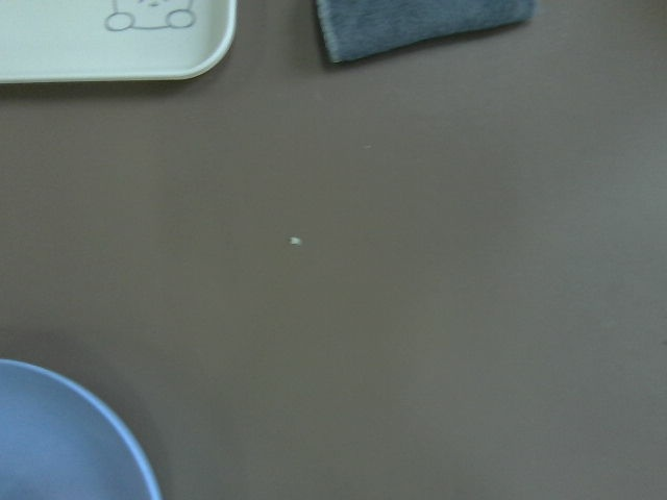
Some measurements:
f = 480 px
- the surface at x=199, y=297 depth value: 0.301 meters
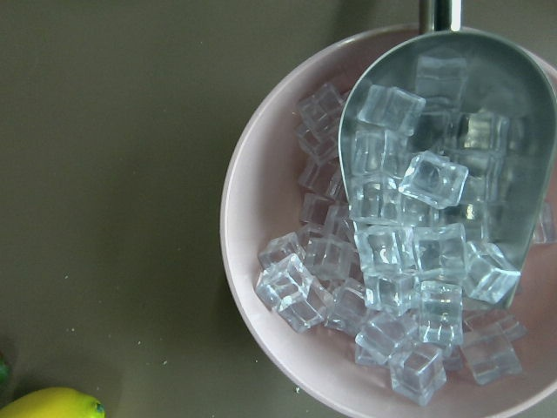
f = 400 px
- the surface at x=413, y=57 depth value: 0.196 meters
